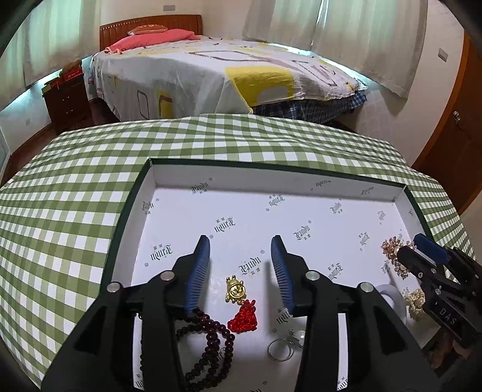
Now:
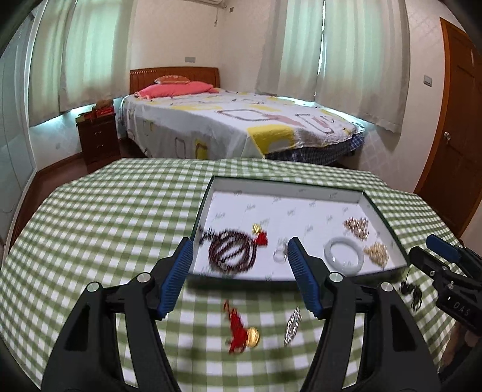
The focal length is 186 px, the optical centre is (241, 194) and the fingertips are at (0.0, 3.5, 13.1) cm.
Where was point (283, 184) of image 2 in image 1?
[287, 171]
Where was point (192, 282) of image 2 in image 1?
out of view
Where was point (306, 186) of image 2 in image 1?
[327, 176]
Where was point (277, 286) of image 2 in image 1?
out of view
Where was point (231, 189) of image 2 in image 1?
[187, 183]
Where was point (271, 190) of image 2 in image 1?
[265, 183]
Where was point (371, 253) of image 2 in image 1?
[412, 304]
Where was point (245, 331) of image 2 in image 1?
out of view
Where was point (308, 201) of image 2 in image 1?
[330, 202]
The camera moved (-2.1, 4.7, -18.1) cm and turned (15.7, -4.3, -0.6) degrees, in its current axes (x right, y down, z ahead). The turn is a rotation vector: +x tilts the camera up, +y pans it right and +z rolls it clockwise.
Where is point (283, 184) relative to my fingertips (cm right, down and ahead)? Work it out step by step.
Match in image 1: (287, 171)
Lens distortion: small
With the camera's turn undone = (287, 171) rotated by (-15.7, 4.3, 0.6) degrees = (302, 223)
Disparity in y = 223 - 184 = 39 px
Pixels from centre = 223 - 194 = 29 px
Depth = (focal length * move down - pixels from centre * move ahead) / disparity = (186 * 4.7 - 29 * (-18.1)) / 39 = (874.2 - (-524.9)) / 39 = 1399.1 / 39 = 35.9 cm
Right of the camera: about 8.2 cm
Down from the camera: about -2.1 cm
From the fingertips = (right, down, depth) - fingertips = (8.2, -2.1, 35.9) - (0.0, 3.5, 13.1) = (8.2, -5.6, 22.8) cm
Between the fingers? no
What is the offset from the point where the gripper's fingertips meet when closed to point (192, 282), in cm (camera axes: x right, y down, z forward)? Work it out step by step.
Match in image 1: out of view, so can't triangulate
Depth by eye: about 19.3 cm
Right of the camera: about -5.6 cm
Down from the camera: about 10.1 cm
From the fingertips = (right, down, depth) - fingertips = (-5.6, 10.1, 19.3) - (0.0, 3.5, 13.1) = (-5.6, 6.6, 6.2) cm
Between the fingers? no
